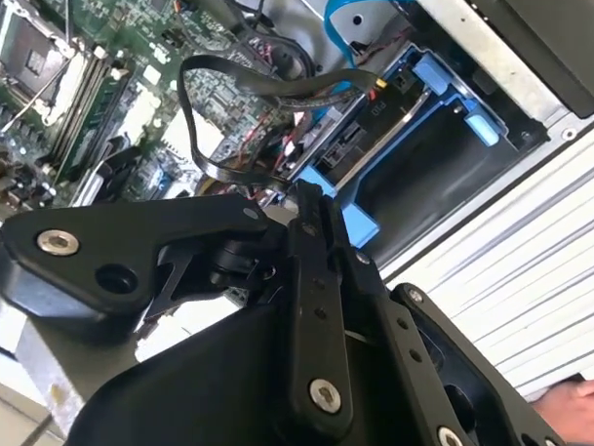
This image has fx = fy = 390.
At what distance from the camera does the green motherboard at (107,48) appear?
33.9 cm

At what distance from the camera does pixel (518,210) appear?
33.8 cm

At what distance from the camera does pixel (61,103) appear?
37.0 cm

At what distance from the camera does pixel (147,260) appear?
7.8 cm

